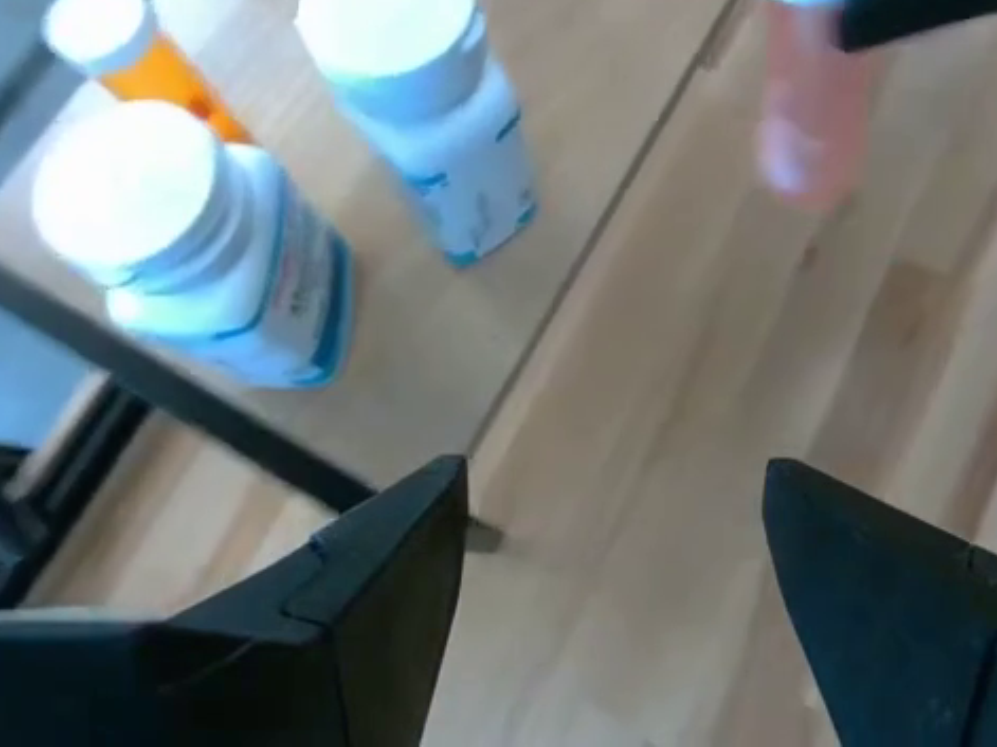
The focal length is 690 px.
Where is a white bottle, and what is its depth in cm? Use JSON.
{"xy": [170, 210], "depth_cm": 13.8}
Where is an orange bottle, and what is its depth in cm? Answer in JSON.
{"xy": [100, 28], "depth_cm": 17.8}
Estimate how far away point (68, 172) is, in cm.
14.1
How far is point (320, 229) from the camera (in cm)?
19.5
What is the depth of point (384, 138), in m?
0.163
